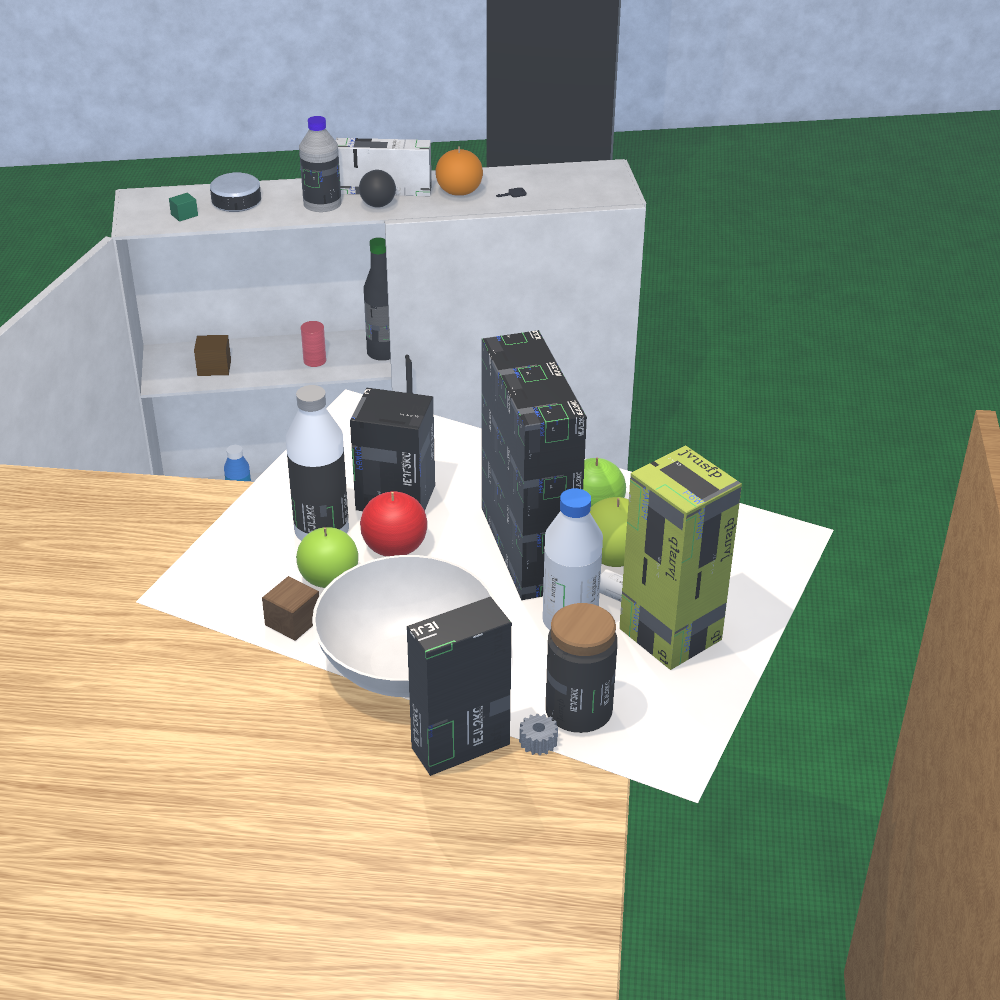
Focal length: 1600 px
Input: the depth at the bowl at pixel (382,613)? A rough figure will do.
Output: 163 cm
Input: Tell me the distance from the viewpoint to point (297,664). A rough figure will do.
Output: 159 cm
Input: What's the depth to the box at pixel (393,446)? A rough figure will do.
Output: 172 cm
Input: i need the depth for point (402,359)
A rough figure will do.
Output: 286 cm
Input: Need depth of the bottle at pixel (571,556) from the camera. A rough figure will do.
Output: 156 cm
